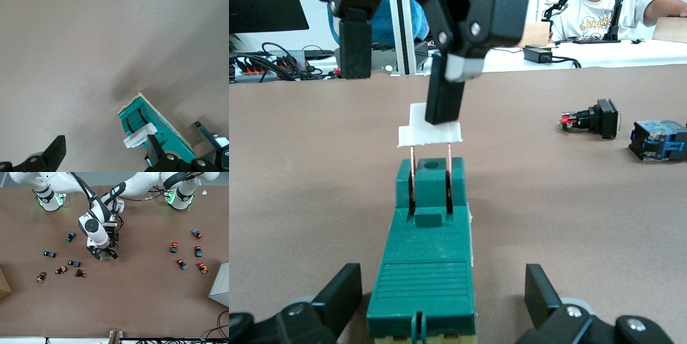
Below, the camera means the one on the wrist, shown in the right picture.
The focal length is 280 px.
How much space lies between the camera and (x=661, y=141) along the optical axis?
0.261 meters

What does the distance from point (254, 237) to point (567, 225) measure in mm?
218

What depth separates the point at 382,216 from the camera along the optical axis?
0.681 ft

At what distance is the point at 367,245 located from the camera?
0.599 ft

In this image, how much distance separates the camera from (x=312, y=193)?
23.8 centimetres

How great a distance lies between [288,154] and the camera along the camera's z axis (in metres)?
0.305

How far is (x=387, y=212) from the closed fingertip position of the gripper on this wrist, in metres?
0.074

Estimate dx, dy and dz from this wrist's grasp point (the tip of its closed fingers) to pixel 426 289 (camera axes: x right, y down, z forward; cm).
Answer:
(-0.4, -1.4, -4.8)

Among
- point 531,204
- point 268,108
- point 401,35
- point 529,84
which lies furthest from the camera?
point 401,35

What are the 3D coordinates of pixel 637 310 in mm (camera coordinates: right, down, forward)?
(89, 68, 138)

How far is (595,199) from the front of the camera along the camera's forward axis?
219 mm

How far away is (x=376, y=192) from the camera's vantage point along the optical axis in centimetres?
23.7

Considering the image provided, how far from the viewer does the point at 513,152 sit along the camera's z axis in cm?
29.4

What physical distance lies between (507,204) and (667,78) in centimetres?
57.0

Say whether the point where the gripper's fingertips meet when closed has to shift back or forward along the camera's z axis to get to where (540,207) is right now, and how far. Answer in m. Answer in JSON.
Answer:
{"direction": "forward", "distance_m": 0.048}

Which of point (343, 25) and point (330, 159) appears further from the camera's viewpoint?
point (330, 159)

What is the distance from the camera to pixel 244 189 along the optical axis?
246mm

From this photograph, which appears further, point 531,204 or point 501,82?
point 501,82

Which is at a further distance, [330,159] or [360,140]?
[360,140]

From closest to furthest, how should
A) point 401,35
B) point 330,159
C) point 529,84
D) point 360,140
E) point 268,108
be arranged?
point 330,159
point 360,140
point 268,108
point 529,84
point 401,35

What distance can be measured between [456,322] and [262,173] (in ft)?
0.850

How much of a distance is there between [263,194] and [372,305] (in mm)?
188

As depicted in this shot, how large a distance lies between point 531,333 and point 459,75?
124 mm

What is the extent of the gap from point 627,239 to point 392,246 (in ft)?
0.490

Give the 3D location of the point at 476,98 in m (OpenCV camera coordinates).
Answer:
(0.028, -0.133, 0.479)

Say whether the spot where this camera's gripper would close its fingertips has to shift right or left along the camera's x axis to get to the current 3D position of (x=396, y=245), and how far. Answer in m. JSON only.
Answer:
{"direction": "left", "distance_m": 0.021}

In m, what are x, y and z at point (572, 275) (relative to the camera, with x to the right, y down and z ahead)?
(0.064, 0.057, 0.157)
